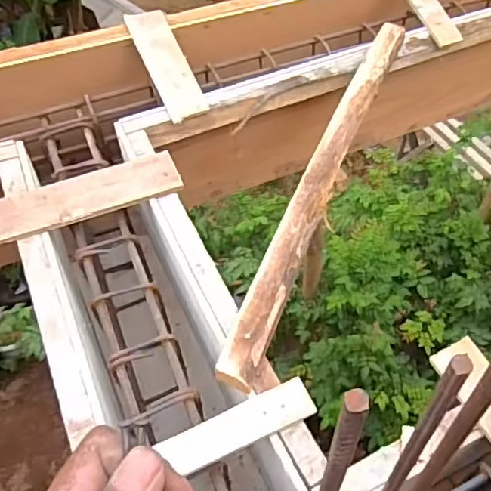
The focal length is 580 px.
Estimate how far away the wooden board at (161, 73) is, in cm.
125.5
